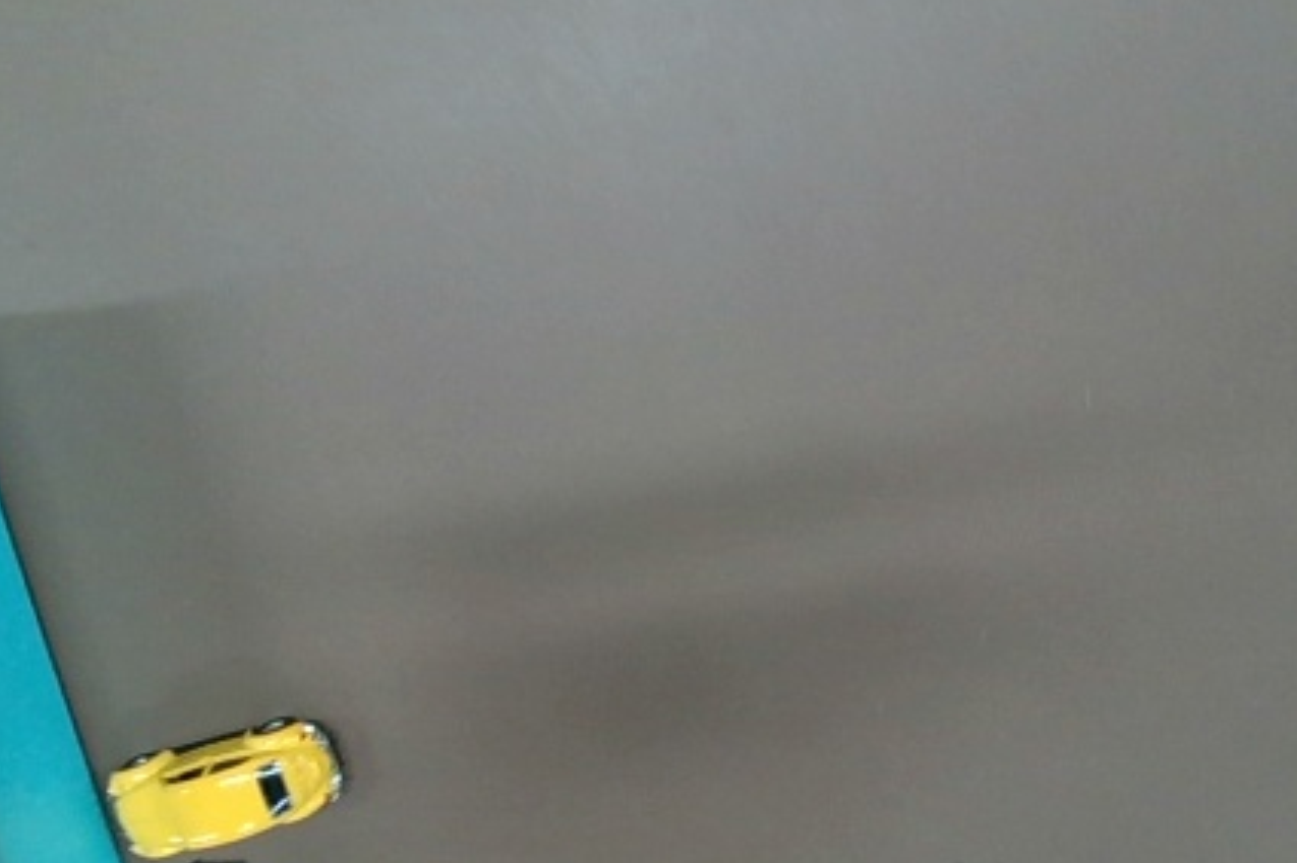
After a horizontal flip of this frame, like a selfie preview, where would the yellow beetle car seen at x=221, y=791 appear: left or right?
right

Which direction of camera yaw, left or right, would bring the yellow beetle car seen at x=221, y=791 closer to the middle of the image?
left

